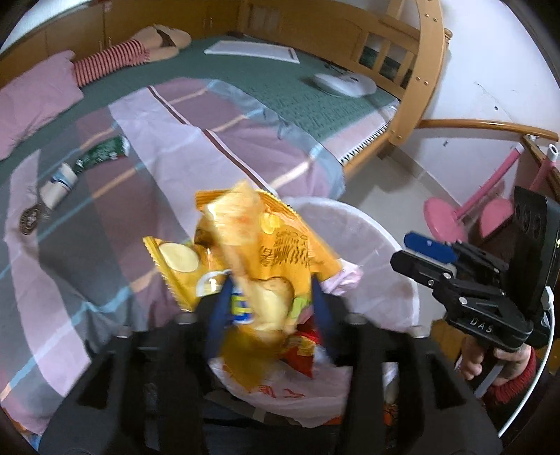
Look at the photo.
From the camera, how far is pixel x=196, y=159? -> About 37.3 cm.
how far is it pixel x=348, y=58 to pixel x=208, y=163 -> About 117.4 cm.
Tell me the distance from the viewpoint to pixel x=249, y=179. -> About 36.8 cm.
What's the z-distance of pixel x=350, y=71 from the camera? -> About 98.2 cm.
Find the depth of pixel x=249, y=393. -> About 16.9 cm.
